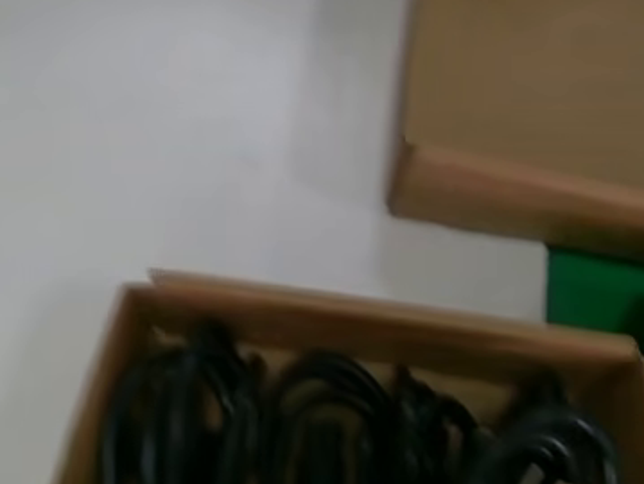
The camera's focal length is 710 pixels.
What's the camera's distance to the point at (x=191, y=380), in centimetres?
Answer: around 24.0 centimetres
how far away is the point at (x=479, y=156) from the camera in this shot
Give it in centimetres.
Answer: around 27.8 centimetres
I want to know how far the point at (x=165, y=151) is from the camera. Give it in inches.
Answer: around 13.1 inches
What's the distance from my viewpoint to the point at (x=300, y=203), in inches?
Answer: around 12.9 inches
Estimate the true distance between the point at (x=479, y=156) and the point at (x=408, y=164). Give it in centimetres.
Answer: around 2.8 centimetres
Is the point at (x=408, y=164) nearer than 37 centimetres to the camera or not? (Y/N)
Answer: Y
